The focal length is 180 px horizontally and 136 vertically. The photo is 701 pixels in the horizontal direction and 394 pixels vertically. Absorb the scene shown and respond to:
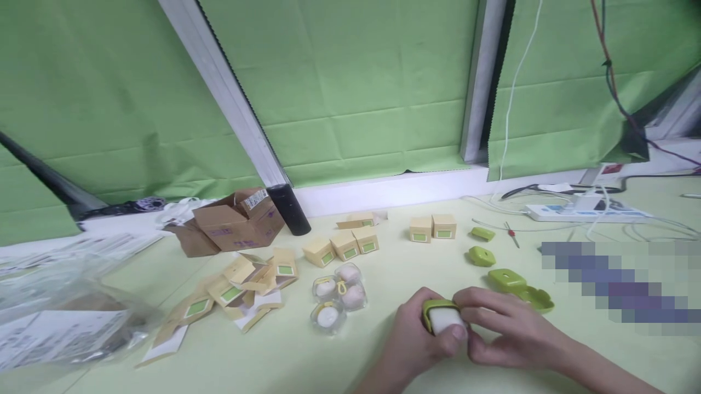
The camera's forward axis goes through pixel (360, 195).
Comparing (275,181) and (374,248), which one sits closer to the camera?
(374,248)

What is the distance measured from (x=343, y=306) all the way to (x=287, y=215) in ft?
1.115

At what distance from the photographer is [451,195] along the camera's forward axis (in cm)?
67.0

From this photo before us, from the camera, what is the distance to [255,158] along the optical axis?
0.619 m

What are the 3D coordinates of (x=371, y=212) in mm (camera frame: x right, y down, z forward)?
(36, 76, 581)

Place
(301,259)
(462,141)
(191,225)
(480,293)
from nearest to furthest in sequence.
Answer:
(480,293) → (301,259) → (191,225) → (462,141)

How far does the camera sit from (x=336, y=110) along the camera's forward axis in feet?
1.833

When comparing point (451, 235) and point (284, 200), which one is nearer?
point (451, 235)

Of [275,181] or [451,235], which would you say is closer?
[451,235]

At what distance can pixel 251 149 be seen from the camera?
1.964 ft

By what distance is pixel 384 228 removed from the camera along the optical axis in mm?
552

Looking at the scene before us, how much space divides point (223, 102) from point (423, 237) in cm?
75.6

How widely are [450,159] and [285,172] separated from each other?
2.117 feet

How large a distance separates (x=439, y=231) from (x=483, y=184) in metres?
0.388

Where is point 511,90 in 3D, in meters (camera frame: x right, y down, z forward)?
(0.414, -0.380, 0.480)

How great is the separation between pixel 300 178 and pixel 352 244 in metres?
0.423

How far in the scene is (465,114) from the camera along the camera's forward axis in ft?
1.981

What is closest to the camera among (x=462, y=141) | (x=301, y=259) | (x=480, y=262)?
(x=480, y=262)

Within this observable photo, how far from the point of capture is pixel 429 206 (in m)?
0.641

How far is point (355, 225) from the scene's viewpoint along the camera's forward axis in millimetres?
538

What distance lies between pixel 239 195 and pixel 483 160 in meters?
0.927

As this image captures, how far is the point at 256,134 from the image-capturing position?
570 millimetres

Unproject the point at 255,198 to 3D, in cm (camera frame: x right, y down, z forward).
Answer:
(-31.3, 1.5, 52.5)
